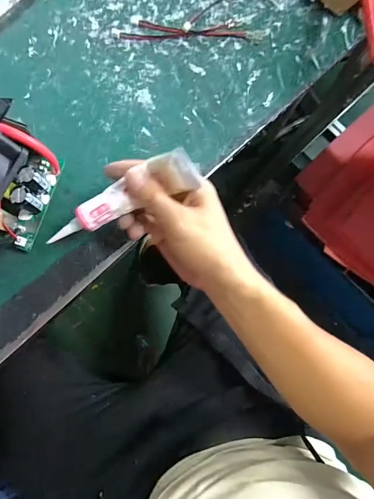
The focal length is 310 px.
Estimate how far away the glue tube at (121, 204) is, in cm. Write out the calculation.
Opposite edges: (46, 242), (202, 179)
Real size: about 13.9 cm
Apparent size = sqrt((202 - 46)^2 + (242 - 179)^2) = 168 px
Distance = focal length * real size / apparent size = 310 * 13.9 / 168 = 25.6 cm
